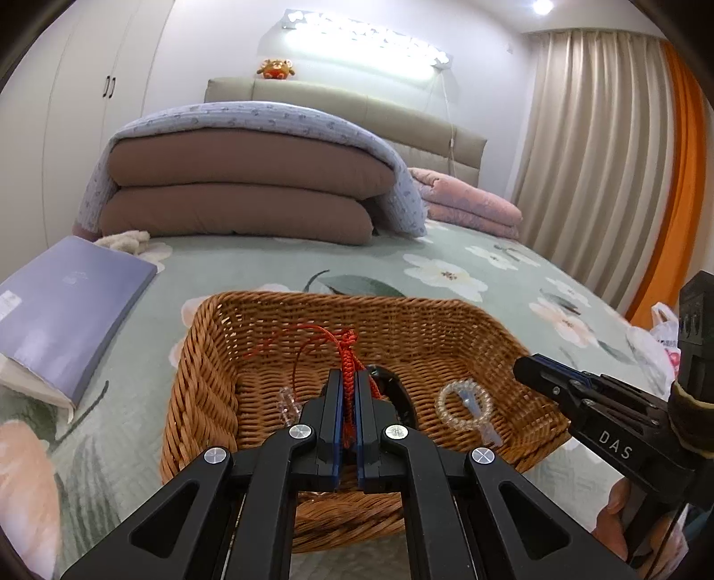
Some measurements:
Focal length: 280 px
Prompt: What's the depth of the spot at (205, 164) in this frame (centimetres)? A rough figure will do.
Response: 42 cm

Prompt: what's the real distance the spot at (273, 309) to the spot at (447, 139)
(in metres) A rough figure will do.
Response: 1.85 m

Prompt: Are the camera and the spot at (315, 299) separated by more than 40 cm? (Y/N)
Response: N

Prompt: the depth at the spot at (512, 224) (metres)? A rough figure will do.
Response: 1.26 m

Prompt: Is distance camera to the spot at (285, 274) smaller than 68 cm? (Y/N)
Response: Y

